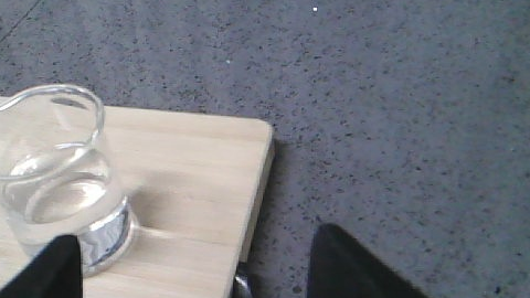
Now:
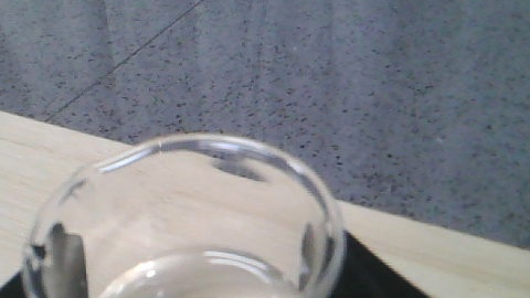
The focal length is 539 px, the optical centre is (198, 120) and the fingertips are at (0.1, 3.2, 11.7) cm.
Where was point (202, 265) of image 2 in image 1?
[55, 152]
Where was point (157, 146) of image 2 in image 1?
[25, 94]
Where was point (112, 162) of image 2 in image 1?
[2, 105]
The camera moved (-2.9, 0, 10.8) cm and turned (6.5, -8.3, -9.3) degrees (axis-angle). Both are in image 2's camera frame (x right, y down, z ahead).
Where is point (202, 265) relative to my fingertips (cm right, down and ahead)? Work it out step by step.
Match in image 1: (55, 152)
Lens distortion: small
With the camera's turn undone = (55, 152) rotated by (-6.5, 8.3, 9.3) degrees = (127, 195)
Parallax in x = 127 - 202 = -75 px
Pixels from centre = 127 - 198 = -71 px
Depth = (focal length * move right - pixels from centre * move ahead) / parallax = (539 * (-2.9) - (-71) * 10.8) / (-75) = (-1563.1 - (-766.8)) / (-75) = -796.3 / (-75) = 10.6 cm
Right of the camera = (x - centre x) * depth / focal length = (202 - 198) * 10.6 / 539 = 0.1 cm
Down from the camera = (y - centre y) * depth / focal length = (265 - 120) * 10.6 / 539 = 2.9 cm
From the fingertips = (right, down, depth) - fingertips = (0.1, 2.9, 10.6) - (0.1, 3.2, 11.7) = (0.0, -0.3, -1.1) cm
Between the fingers? yes
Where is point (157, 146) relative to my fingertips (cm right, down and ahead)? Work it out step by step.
Match in image 1: (25, 94)
Lens distortion: small
With the camera's turn undone = (25, 94) rotated by (-6.5, 8.3, 9.3) degrees = (109, 134)
Parallax in x = 109 - 157 = -48 px
Pixels from centre = 109 - 198 = -89 px
Depth = (focal length * move right - pixels from centre * move ahead) / parallax = (539 * (-2.9) - (-89) * 10.8) / (-48) = (-1563.1 - (-961.2)) / (-48) = -601.9 / (-48) = 12.5 cm
Right of the camera = (x - centre x) * depth / focal length = (157 - 198) * 12.5 / 539 = -1.0 cm
Down from the camera = (y - centre y) * depth / focal length = (146 - 120) * 12.5 / 539 = 0.6 cm
From the fingertips = (right, down, depth) - fingertips = (-1.0, 0.6, 12.5) - (0.1, 3.2, 11.7) = (-1.1, -2.6, 0.8) cm
Between the fingers? no
